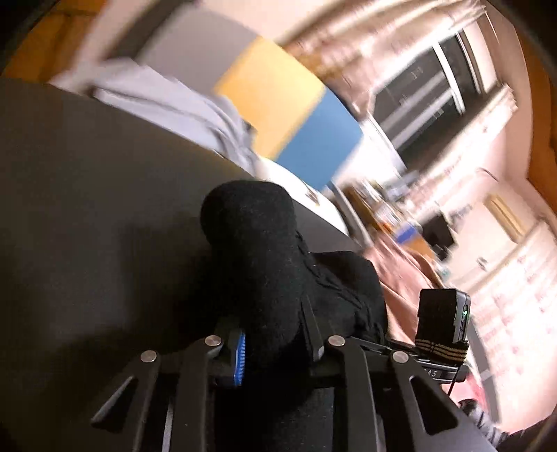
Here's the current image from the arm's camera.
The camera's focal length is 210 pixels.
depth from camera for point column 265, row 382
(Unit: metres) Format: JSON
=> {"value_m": 0.09}
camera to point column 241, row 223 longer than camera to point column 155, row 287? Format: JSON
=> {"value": false}
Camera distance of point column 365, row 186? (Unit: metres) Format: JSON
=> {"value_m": 1.47}
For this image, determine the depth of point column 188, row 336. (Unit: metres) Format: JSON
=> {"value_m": 0.15}
